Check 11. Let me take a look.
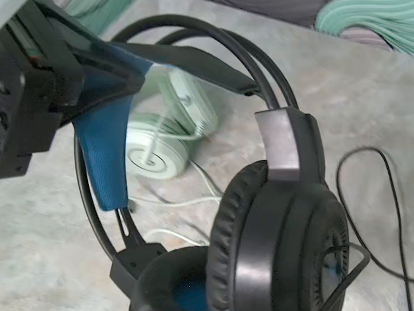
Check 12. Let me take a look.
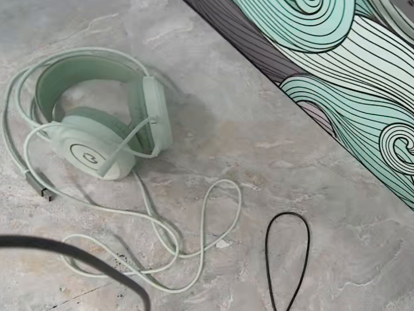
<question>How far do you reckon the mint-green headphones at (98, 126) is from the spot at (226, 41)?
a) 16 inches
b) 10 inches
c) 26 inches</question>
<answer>a</answer>
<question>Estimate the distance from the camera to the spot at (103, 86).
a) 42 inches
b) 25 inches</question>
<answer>b</answer>
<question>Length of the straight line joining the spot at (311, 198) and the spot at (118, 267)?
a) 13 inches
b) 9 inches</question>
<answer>a</answer>
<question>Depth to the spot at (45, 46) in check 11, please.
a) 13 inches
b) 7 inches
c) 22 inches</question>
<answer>b</answer>
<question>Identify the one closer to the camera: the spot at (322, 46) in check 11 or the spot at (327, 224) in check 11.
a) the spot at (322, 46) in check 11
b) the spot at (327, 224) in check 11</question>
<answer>b</answer>
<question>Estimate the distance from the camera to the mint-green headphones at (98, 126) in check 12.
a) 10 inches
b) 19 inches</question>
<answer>b</answer>
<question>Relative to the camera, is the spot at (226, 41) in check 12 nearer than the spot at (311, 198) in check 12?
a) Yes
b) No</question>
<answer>b</answer>
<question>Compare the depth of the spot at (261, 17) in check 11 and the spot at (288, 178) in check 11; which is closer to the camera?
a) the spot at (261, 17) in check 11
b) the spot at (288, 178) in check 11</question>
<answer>b</answer>
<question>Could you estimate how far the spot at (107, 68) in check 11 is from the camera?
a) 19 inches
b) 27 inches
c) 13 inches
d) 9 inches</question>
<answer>d</answer>
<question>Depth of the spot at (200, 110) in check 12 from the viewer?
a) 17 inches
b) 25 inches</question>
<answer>b</answer>
